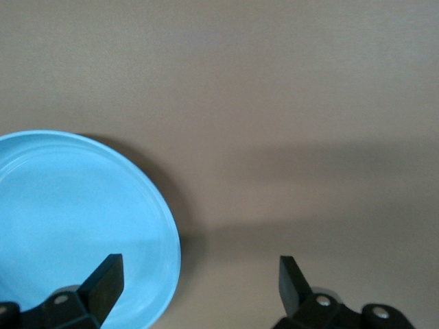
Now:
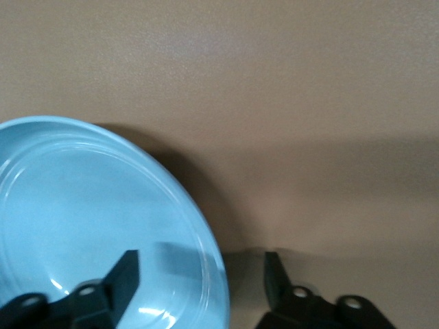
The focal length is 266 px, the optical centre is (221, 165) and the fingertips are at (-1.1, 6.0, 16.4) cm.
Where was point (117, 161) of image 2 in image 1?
[100, 166]
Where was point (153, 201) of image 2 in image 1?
[131, 201]
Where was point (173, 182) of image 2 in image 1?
[147, 185]
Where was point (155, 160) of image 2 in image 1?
[134, 165]
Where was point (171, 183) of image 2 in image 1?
[145, 185]
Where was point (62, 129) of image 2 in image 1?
[51, 139]
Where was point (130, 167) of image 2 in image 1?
[112, 170]
